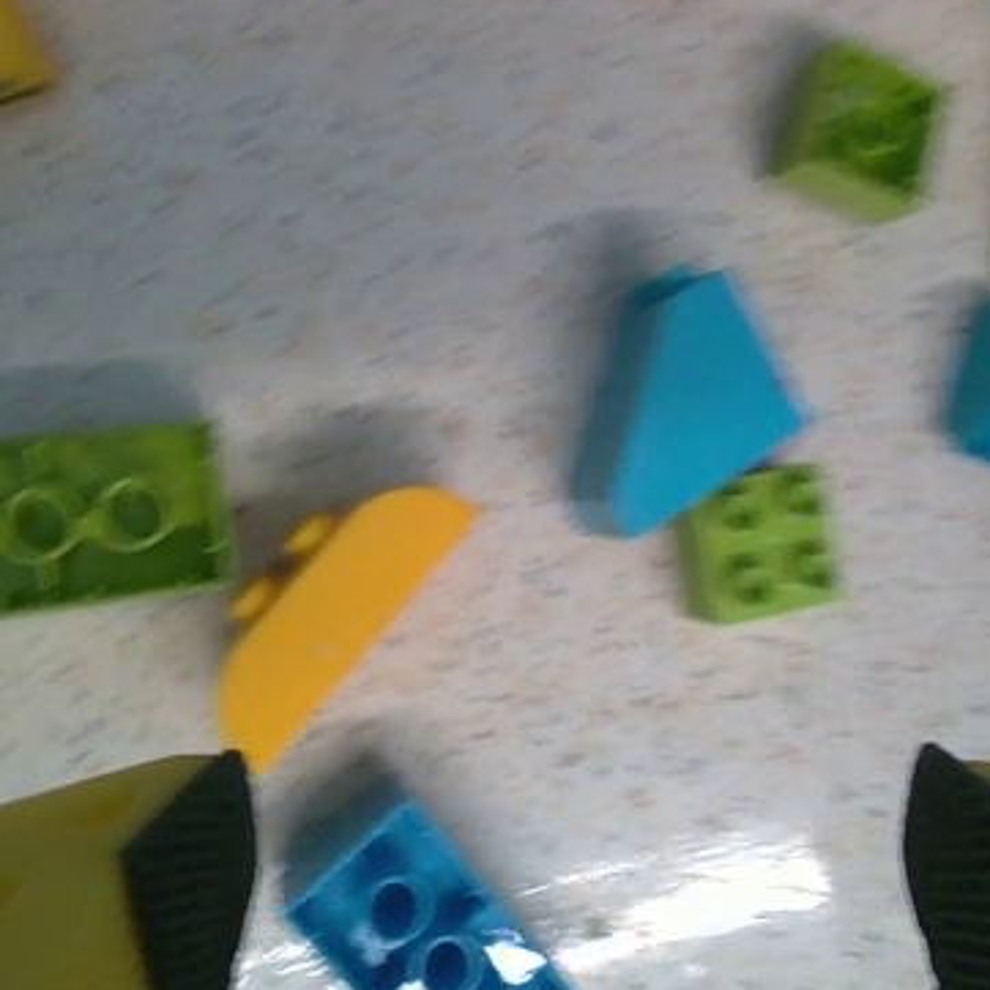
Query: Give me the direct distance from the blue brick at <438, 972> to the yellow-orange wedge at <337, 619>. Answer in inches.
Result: 3.0 in.
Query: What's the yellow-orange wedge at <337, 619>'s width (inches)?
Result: 1.0 in.
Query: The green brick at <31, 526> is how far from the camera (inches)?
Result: 7.5 in.
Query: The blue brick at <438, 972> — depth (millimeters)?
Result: 207 mm.
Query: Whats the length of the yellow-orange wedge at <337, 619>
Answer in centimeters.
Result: 5.4 cm.
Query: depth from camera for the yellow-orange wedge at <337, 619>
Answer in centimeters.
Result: 19.3 cm.
